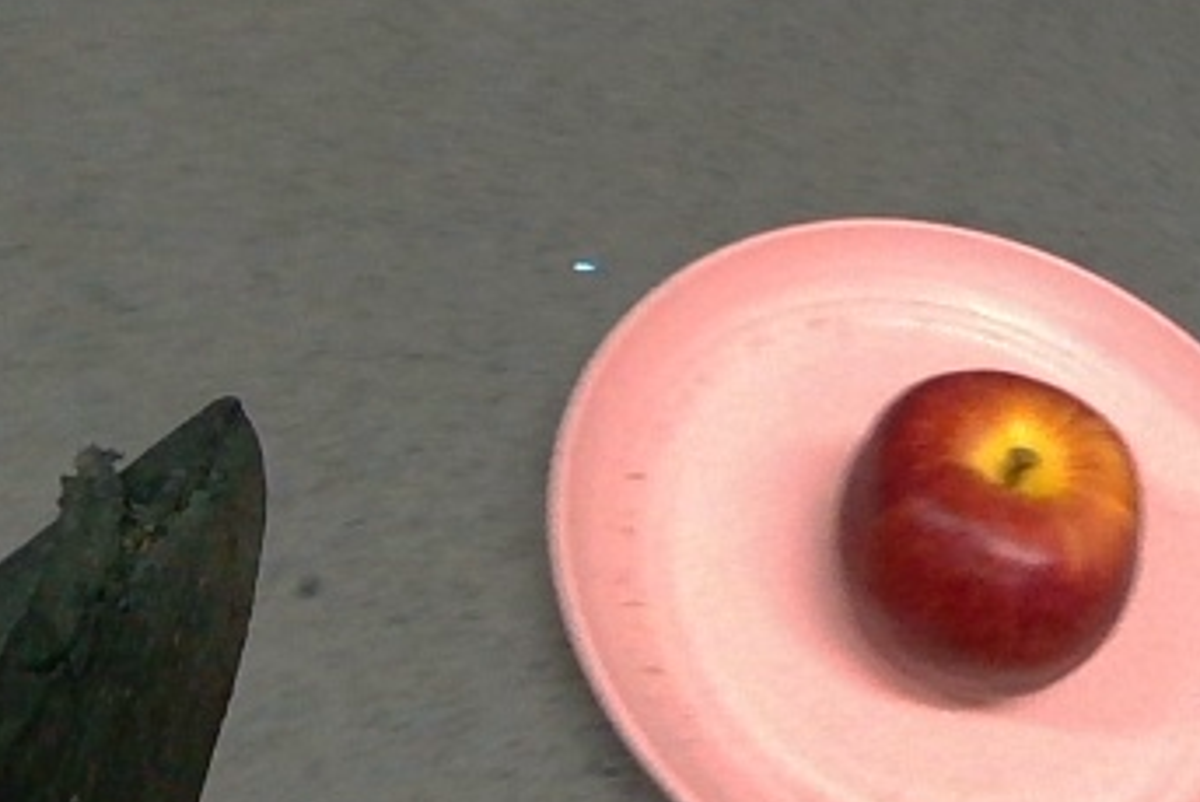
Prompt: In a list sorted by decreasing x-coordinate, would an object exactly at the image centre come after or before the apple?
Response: After.

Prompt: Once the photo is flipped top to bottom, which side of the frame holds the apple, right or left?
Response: Right.

